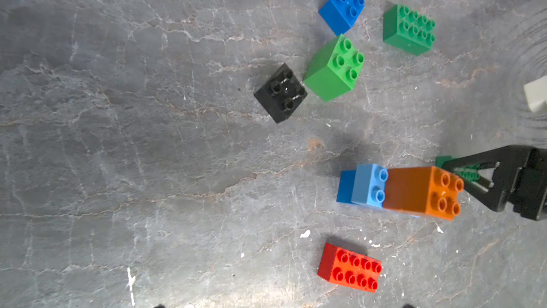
Set the gripper width for the orange brick at <422, 190>: how wide is it in centimeters? A rough figure will do. Leave out the unit.
3
What's the distance from my viewpoint to the green square at <331, 77> in centimeters? A rough figure will do. Leave out the unit.
21
